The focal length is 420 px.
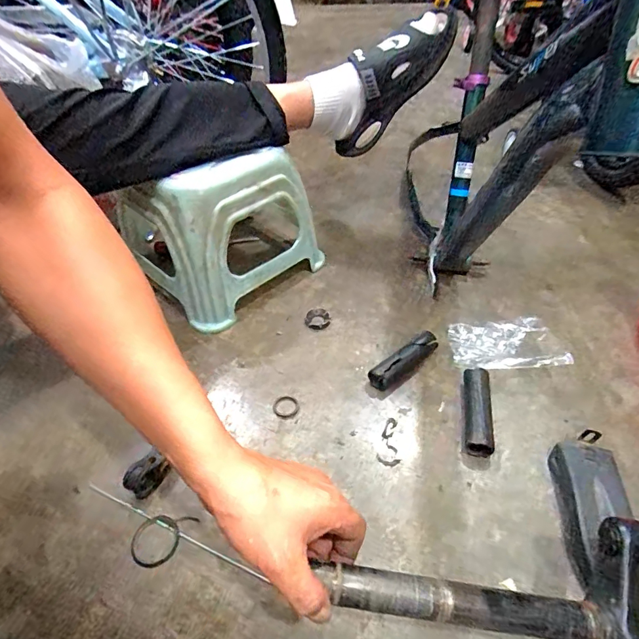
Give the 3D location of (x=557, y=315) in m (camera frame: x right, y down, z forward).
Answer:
(0.386, -0.006, 0.688)

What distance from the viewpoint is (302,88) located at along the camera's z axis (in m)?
0.671

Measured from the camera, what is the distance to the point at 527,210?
0.904 meters

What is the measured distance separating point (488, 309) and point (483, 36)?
0.423 metres

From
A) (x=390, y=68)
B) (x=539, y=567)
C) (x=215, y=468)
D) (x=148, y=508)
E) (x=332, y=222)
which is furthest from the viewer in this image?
(x=332, y=222)

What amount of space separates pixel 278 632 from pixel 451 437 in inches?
11.26

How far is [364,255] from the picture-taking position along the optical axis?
81.5 centimetres

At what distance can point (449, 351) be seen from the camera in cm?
63.2

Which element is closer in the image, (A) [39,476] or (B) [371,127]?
(A) [39,476]

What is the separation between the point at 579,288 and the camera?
0.744 metres

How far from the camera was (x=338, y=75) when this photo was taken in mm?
688

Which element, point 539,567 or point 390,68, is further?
point 390,68

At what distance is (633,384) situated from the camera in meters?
0.582

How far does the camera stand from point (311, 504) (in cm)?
30.2

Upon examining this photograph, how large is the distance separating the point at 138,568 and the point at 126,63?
0.794 meters

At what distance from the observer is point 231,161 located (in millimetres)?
605

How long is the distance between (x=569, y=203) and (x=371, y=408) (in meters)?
0.733

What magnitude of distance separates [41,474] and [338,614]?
378 millimetres

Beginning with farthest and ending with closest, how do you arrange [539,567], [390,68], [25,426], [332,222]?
[332,222] > [390,68] > [25,426] > [539,567]

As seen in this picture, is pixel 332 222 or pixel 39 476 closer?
pixel 39 476

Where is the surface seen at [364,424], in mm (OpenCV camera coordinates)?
(58, 136, 550)

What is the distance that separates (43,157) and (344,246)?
2.007ft

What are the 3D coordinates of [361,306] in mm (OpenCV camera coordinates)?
(69, -21, 704)
